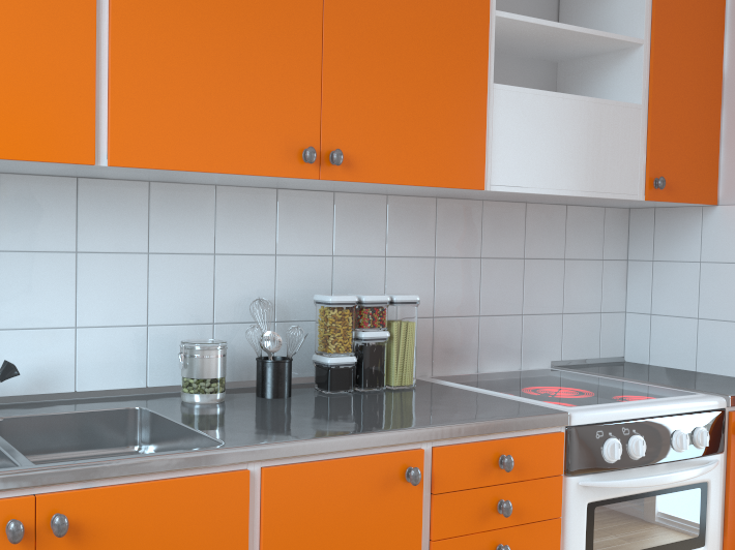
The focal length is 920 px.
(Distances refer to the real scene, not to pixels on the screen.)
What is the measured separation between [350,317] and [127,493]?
0.94 meters

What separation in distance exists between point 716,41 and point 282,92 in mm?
1607

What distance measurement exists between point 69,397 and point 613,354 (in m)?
1.95

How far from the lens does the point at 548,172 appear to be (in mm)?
2631

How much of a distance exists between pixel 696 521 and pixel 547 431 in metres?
0.64

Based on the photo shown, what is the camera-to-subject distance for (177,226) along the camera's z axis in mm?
2371

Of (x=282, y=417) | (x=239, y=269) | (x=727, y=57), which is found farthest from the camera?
(x=727, y=57)

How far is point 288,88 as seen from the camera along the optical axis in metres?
2.13

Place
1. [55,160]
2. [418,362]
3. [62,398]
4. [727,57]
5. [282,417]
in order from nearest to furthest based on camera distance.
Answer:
[55,160] < [282,417] < [62,398] < [418,362] < [727,57]

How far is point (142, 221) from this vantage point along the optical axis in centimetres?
232

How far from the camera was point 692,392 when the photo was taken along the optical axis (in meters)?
2.64

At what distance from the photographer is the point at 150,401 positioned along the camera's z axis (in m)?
2.22

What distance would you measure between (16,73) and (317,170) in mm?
718

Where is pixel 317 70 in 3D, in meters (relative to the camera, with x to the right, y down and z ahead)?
(-0.12, -0.48, 2.18)

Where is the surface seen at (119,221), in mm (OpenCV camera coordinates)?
(-625, -135, 2281)

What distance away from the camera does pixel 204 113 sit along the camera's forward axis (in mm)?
2017

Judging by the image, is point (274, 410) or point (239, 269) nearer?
point (274, 410)

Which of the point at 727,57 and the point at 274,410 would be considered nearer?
the point at 274,410

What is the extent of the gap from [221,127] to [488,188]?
81 cm

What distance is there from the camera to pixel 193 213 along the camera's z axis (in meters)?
2.39

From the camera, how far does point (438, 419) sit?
6.90 feet

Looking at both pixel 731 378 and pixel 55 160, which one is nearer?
pixel 55 160

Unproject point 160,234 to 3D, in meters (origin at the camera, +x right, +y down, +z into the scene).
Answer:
(-0.53, -0.11, 2.35)
